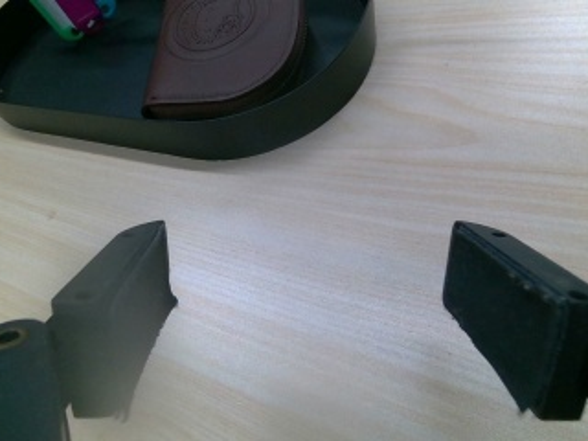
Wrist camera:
The depth of the wallet at (226, 48) is 20 centimeters.
For the spot at (570, 54) versus the spot at (287, 322), the deeper object is the spot at (570, 54).
Of the two, the spot at (228, 171) and the spot at (458, 355), the one nearest the camera is the spot at (458, 355).
The estimated depth of the spot at (291, 208) from the camera is 18 centimeters.
Along the camera's viewing axis, the spot at (228, 294) is 17 centimeters out.
The spot at (76, 296) is at a depth of 7 centimeters.
From the spot at (458, 355) to the spot at (291, 208) it is 9 centimeters.
